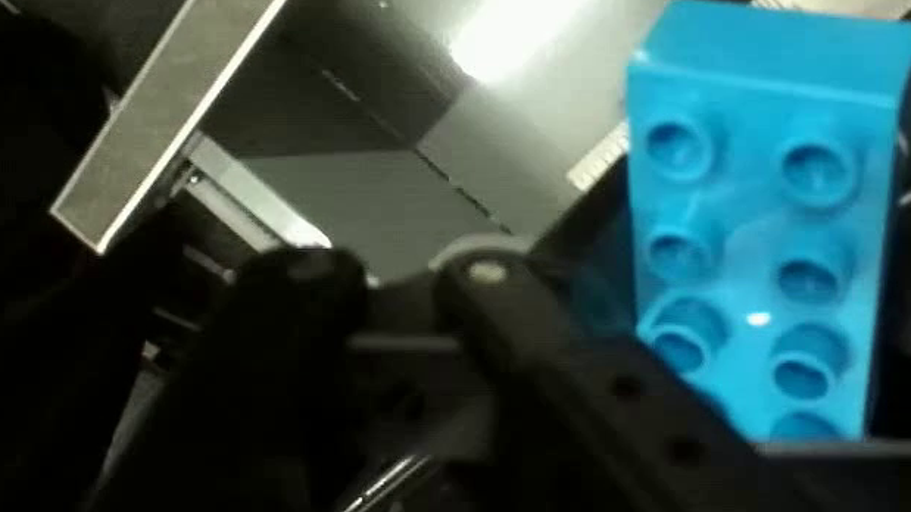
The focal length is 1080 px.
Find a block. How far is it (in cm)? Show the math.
Pixel: (767, 237)
Endpoints: (628, 204), (887, 240)
Span in pixels = √((887 − 628)² + (240 − 204)²) = 261 px
Actual span ≈ 3.2 cm
Distance = focal length × actual span ÷ span in pixels = 1080 × 3.2 ÷ 261 = 13.2 cm
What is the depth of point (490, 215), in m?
0.338
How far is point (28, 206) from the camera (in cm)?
121.8
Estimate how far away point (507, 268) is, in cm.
12.0
